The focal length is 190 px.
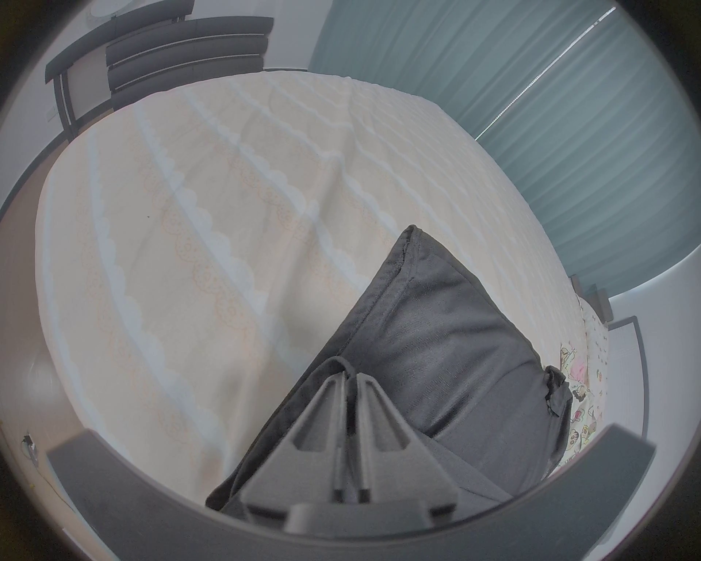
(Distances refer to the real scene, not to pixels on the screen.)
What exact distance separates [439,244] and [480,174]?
466 millimetres

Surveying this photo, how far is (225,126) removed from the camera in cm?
16.1

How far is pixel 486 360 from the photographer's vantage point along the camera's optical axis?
16.7 centimetres

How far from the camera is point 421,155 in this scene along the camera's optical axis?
304mm

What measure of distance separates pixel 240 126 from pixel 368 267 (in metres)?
0.228

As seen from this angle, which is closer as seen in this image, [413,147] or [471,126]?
[413,147]

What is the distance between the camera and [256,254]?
12.8 centimetres

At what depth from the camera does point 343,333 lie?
0.426 feet

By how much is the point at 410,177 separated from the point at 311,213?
0.185m

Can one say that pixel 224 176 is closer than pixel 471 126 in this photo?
Yes

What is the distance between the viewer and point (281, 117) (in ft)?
0.667

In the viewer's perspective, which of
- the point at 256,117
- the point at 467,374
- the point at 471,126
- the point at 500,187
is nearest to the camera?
the point at 467,374

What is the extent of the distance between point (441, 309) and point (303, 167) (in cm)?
19.7

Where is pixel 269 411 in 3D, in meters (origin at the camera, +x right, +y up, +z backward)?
(-0.048, -0.078, -0.095)

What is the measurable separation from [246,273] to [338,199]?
0.363ft

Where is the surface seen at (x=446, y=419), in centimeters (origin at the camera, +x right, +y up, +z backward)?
(8.2, -11.7, -12.7)

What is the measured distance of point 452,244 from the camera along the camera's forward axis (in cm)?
23.0

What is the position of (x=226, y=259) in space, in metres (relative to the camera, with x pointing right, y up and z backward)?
(-0.086, 0.015, -0.118)

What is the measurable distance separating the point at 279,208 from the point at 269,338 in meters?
0.105

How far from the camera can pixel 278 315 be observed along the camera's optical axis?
117 millimetres

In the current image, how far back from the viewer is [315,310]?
0.432ft

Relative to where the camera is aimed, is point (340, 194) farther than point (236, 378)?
Yes

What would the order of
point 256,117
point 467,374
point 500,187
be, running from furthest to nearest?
point 500,187 > point 256,117 > point 467,374
